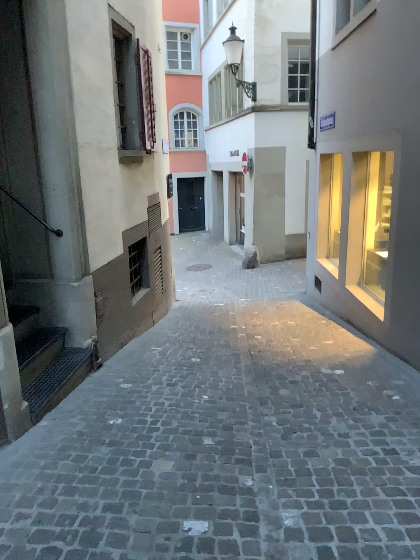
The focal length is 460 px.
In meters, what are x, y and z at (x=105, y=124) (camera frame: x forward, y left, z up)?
(4.43, 0.99, 1.42)

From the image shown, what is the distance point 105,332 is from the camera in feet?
15.4

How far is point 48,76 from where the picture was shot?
3514 mm

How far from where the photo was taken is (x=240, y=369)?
170 inches

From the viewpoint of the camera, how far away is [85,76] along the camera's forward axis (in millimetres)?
3939

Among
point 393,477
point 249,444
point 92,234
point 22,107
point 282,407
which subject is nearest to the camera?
point 393,477

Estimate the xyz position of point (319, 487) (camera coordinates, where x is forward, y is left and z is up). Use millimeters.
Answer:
(2336, -554, -1075)

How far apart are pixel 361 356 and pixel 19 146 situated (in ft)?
11.8

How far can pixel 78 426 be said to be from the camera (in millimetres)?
2955

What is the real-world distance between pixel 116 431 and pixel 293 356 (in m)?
2.29

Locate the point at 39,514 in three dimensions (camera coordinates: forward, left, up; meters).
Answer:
(2.08, 0.76, -1.07)

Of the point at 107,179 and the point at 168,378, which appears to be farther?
the point at 107,179

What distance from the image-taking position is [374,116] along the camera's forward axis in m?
4.77

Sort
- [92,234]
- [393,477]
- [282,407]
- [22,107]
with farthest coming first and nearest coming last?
[92,234], [22,107], [282,407], [393,477]

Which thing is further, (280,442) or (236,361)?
(236,361)

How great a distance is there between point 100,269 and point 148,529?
9.44 feet

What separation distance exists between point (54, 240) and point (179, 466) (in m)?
2.14

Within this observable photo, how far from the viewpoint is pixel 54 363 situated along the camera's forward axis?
3639 mm

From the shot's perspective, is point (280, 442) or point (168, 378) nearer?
point (280, 442)

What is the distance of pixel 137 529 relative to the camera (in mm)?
2012

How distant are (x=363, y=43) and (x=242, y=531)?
15.7 feet

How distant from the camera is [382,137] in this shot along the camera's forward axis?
4641mm

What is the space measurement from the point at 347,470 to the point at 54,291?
8.63ft
